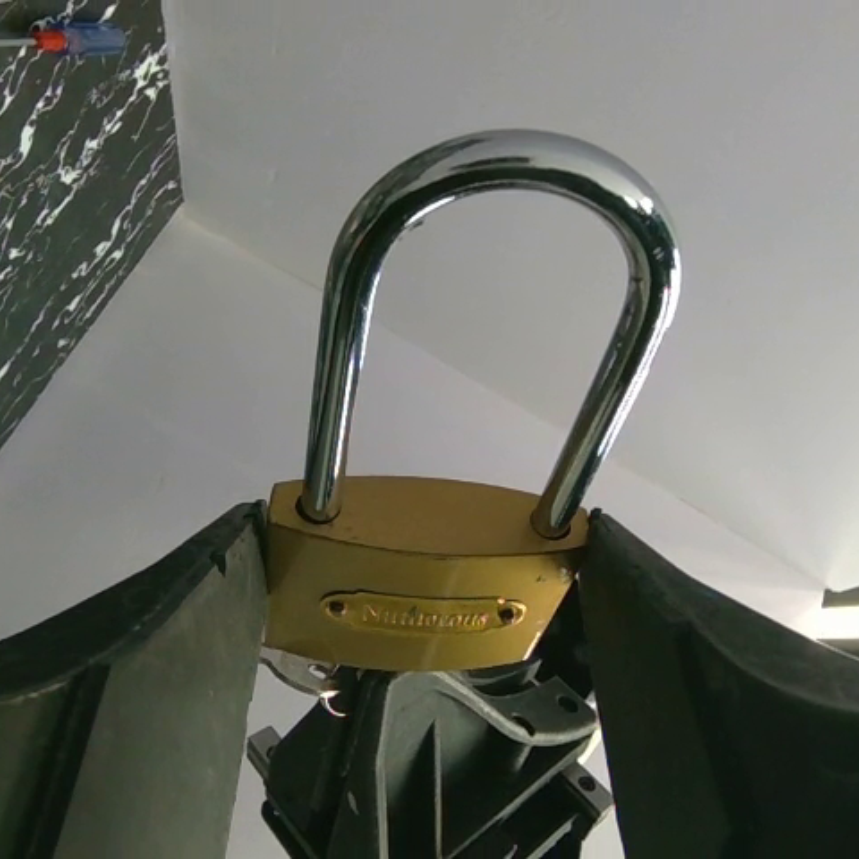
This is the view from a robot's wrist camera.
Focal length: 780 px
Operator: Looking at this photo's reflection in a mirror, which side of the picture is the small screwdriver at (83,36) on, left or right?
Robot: right
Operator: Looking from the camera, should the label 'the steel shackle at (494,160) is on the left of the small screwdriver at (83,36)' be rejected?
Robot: yes
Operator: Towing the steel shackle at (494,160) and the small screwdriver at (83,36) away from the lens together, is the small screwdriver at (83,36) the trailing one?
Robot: no
